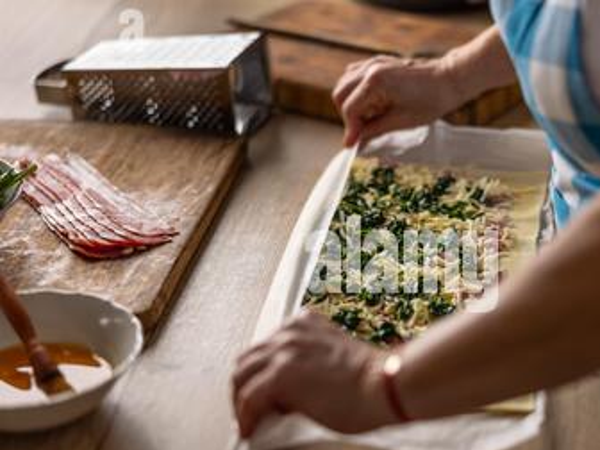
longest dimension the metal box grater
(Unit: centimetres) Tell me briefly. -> It's 26 centimeters long.
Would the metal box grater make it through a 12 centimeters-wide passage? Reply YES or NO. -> YES
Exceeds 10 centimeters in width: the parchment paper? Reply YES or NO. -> YES
